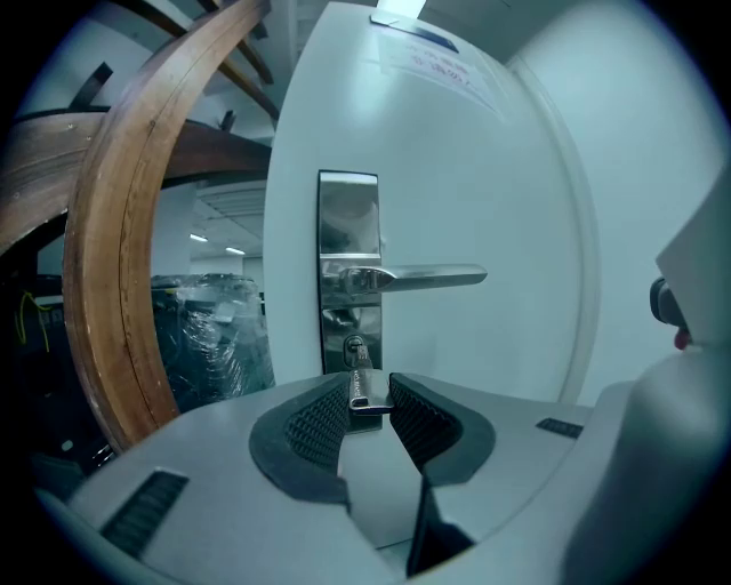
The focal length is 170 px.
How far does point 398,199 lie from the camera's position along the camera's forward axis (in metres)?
0.19

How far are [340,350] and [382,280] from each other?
0.317 feet

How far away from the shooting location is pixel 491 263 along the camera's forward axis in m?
0.23

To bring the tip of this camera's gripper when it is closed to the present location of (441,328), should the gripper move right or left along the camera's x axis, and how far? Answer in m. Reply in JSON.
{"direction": "right", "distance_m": 0.089}

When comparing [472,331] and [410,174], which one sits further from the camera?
[472,331]

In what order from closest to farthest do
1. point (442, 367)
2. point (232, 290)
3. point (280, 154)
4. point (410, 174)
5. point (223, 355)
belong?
point (280, 154) < point (410, 174) < point (442, 367) < point (223, 355) < point (232, 290)

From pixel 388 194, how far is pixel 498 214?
0.20 metres

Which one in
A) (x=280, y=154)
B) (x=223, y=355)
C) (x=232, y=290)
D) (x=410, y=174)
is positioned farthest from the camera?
(x=232, y=290)

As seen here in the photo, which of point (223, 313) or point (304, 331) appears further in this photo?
point (223, 313)

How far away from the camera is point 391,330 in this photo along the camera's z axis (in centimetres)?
20.0

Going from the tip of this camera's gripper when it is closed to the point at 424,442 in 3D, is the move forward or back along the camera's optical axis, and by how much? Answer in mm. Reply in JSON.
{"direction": "back", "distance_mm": 39}

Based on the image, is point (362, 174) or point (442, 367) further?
point (442, 367)

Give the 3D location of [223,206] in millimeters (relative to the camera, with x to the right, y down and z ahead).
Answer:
(-2499, -1470, 2273)

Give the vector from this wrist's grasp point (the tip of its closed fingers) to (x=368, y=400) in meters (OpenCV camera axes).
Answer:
(-0.008, 0.017, -0.010)

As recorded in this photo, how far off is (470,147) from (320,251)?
0.30 metres

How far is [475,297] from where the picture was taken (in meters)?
0.23

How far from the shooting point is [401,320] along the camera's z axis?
0.20 meters

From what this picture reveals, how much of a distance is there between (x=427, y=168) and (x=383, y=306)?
0.20 metres

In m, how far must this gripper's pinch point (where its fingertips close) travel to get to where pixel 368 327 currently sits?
0.08

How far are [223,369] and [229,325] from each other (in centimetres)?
19.6

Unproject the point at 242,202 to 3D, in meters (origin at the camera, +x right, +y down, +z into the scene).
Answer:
(-2.038, -1.440, 2.254)

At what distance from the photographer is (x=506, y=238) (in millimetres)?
241

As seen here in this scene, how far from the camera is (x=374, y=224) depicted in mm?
183

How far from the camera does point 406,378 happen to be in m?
0.10

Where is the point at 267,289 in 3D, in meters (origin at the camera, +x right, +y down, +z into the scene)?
(-0.104, -0.002, 0.163)

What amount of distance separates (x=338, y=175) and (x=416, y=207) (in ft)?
0.33

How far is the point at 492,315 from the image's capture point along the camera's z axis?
240mm
